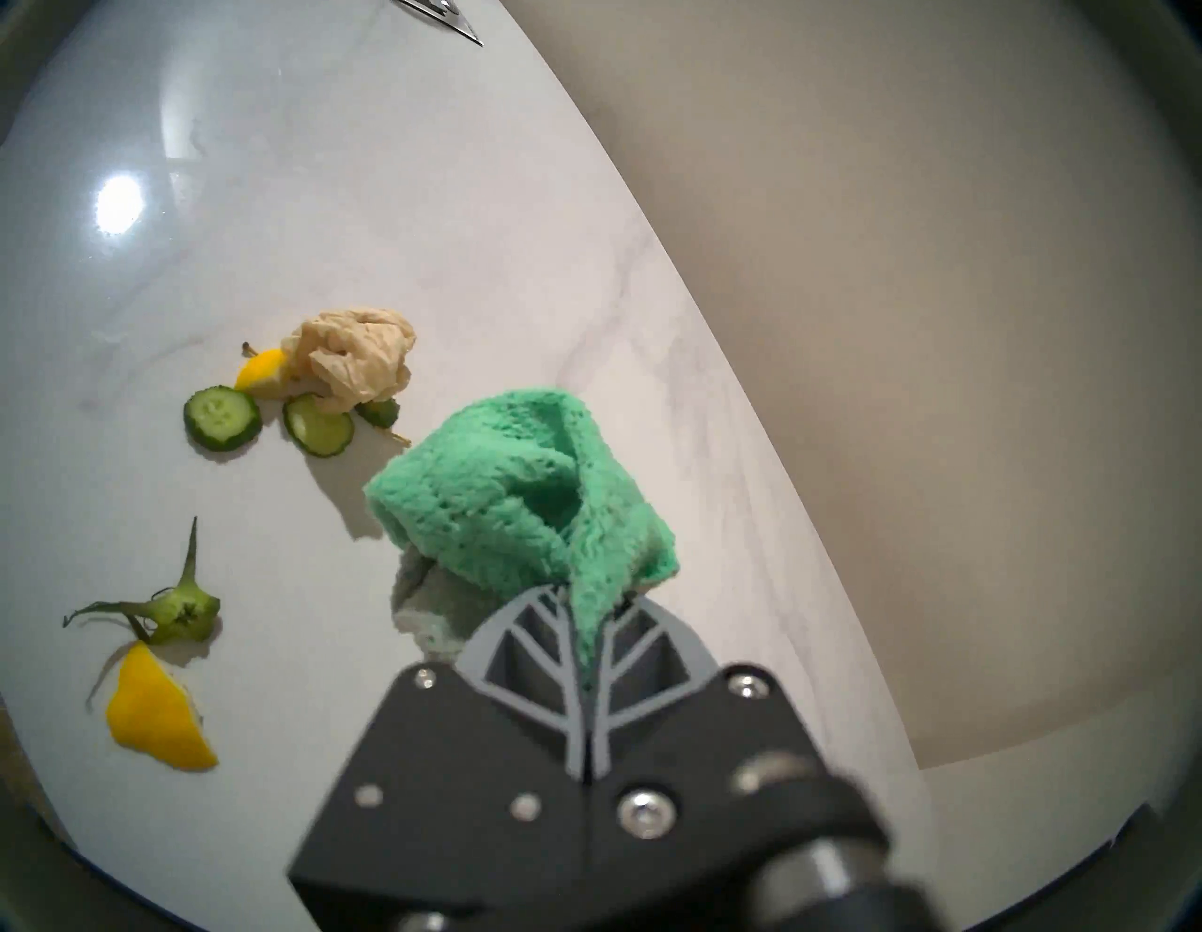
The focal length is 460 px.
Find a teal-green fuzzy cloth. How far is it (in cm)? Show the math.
Position in the image: (507, 495)
Edges: (475, 586), (599, 430)
Size in the image = √((599 - 475)² + (586 - 430)²) = 199 px
Actual size ≈ 4.8 cm
Distance = focal length · actual size / size in the image = 460 · 4.8 / 199 = 11.1 cm
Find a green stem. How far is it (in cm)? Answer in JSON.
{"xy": [174, 611], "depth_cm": 11.6}
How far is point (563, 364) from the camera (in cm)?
36.5
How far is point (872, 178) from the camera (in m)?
0.707
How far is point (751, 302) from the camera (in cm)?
87.0
